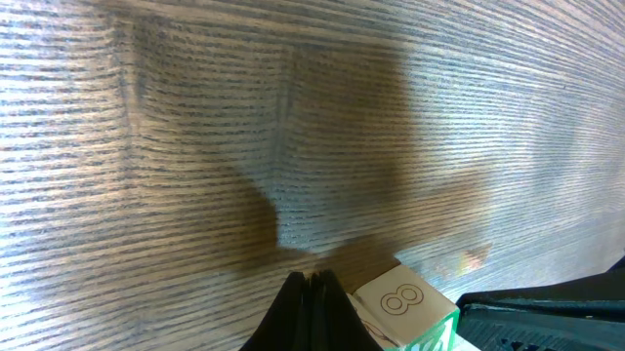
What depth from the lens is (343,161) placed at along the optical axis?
0.104 metres

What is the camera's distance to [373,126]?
10.5 cm

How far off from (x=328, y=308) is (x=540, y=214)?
215 millimetres

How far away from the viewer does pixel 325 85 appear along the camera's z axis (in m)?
0.090

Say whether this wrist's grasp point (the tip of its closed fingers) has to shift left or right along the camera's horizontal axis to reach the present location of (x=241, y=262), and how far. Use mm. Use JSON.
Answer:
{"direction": "left", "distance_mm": 21}

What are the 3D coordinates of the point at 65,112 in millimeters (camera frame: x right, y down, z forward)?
(-48, -13, 61)

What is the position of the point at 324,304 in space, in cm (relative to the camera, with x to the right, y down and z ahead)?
(0.3, 2.9, 7.2)

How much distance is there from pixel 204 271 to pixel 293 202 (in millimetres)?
33

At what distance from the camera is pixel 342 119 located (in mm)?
97

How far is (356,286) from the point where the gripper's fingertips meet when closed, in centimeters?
4.4

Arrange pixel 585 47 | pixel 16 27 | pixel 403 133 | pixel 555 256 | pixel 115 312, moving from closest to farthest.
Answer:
pixel 16 27 → pixel 115 312 → pixel 403 133 → pixel 585 47 → pixel 555 256

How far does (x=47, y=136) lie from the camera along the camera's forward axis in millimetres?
61

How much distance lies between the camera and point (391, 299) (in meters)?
0.126

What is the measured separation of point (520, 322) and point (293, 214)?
9.4 centimetres

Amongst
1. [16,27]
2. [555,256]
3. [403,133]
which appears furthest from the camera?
[555,256]

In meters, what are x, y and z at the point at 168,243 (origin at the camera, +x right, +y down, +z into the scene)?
(-0.038, 0.017, 0.082)

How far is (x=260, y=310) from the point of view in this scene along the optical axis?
0.354ft

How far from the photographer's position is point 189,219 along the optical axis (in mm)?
83

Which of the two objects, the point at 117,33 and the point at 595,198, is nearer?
the point at 117,33

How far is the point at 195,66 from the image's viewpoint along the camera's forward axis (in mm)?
71

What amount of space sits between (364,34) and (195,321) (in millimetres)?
99

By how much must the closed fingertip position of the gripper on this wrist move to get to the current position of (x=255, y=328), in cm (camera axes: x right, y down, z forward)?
(-1.9, 1.9, 1.4)

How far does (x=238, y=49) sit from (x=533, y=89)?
5.83 inches

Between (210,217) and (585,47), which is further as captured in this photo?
(585,47)

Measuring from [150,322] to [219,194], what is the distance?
0.041m

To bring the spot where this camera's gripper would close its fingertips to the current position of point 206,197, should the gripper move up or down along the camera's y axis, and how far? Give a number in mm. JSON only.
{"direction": "up", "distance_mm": 28}
